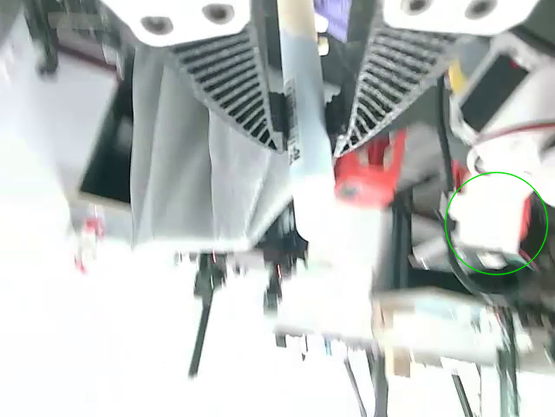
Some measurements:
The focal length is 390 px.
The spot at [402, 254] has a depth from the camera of 2.29 meters.
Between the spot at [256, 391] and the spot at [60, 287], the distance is 1.02 meters.
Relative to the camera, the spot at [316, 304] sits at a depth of 2.16 meters.
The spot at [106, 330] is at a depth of 1.65 meters.
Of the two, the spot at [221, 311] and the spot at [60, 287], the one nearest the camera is the spot at [60, 287].
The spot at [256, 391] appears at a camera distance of 1.94 meters.
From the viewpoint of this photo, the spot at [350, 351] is 2.19 meters away.
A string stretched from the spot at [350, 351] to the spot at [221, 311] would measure 0.78 meters.
